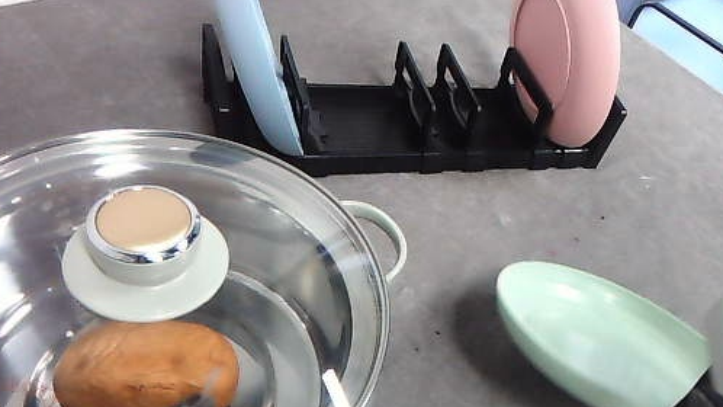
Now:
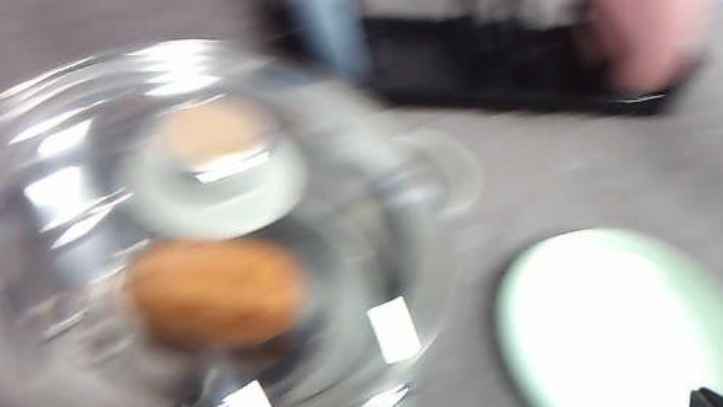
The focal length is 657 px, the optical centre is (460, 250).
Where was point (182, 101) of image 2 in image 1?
[109, 190]
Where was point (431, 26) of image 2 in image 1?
[366, 95]
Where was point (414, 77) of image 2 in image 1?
[351, 145]
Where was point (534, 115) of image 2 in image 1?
[472, 173]
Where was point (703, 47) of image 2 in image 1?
[629, 97]
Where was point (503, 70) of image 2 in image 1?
[437, 132]
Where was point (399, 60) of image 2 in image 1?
[336, 129]
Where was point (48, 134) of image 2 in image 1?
out of view
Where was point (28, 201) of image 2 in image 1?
out of view
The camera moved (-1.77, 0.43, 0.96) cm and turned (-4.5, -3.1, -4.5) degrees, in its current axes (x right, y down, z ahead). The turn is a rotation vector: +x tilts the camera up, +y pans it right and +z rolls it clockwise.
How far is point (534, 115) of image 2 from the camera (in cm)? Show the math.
In image 1: (472, 173)
Lens distortion: small
Without the rotation = (472, 173) rotated by (4.5, 3.1, 4.5) degrees = (516, 122)
Parallax in x = 516 - 534 = -18 px
Pixels from centre = 516 - 460 = 56 px
Depth = (focal length * move right - pixels from centre * move ahead) / parallax = (657 * (-1.77) - 56 * 0.96) / (-18) = (-1162.89 - 53.76) / (-18) = -1216.65 / (-18) = 67.6 cm
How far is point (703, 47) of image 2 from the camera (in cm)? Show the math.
In image 1: (629, 97)
Lens distortion: small
Without the rotation = (629, 97) rotated by (4.5, 3.1, 4.5) degrees = (686, 54)
Parallax in x = 686 - 703 = -17 px
Pixels from centre = 686 - 460 = 226 px
Depth = (focal length * move right - pixels from centre * move ahead) / parallax = (657 * (-1.77) - 226 * 0.96) / (-17) = (-1162.89 - 216.96) / (-17) = -1379.85 / (-17) = 81.2 cm
